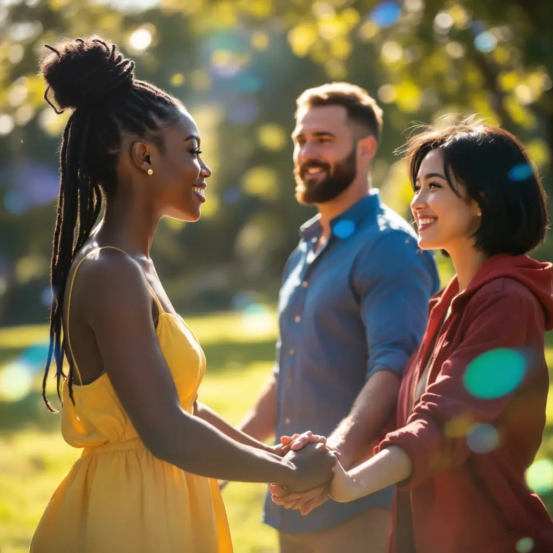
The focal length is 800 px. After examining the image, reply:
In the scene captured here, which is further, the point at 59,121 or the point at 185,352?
the point at 59,121

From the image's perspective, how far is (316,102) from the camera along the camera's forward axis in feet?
14.6

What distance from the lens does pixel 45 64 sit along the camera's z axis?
2.78m

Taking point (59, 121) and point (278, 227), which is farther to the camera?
point (278, 227)

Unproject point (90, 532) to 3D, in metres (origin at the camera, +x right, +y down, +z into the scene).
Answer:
(-0.61, 0.83, 2.60)

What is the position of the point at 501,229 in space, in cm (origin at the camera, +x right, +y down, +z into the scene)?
(81, -17, 288)

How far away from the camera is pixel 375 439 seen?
345 centimetres

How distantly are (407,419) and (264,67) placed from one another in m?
24.0

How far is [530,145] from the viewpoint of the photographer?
43.8 ft

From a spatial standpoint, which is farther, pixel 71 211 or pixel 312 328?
pixel 312 328

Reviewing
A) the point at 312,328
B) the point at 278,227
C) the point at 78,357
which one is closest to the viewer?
the point at 78,357

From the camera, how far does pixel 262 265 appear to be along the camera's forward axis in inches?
1673

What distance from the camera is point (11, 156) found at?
24.4 m

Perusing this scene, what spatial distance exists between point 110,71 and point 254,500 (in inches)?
222

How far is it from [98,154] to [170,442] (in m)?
1.01

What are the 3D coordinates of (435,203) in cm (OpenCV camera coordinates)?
(60, -27, 302)

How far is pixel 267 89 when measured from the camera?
25719 millimetres

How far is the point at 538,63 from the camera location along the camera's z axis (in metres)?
6.68

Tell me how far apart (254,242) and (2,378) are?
24.1m

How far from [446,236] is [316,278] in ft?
3.71

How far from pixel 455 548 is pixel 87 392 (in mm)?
1360

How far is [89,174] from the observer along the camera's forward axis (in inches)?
110

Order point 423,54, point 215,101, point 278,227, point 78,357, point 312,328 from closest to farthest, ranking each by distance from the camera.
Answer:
point 78,357
point 312,328
point 423,54
point 215,101
point 278,227
